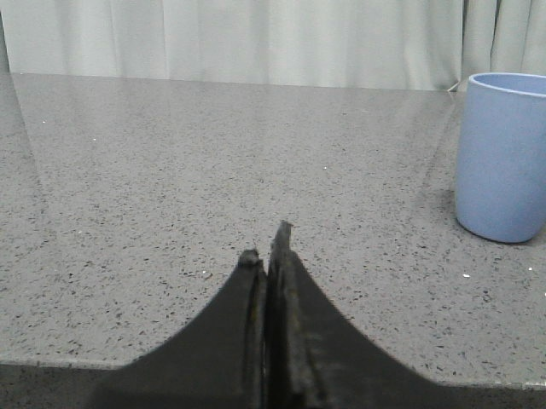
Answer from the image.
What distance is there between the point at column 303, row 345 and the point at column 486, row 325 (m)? Around 0.187 meters.
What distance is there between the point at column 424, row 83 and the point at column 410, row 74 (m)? Around 0.030 meters.
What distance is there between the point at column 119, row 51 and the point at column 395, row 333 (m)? Around 0.713 meters.
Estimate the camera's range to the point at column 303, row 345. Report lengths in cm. Around 7.1 centimeters.
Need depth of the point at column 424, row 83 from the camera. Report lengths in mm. Around 765 millimeters.
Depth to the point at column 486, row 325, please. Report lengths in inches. Around 8.6 inches.
